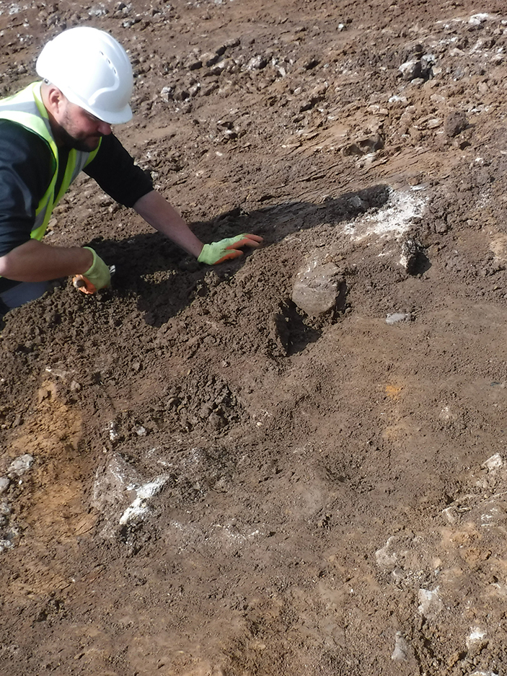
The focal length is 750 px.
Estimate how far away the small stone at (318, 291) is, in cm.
383.6
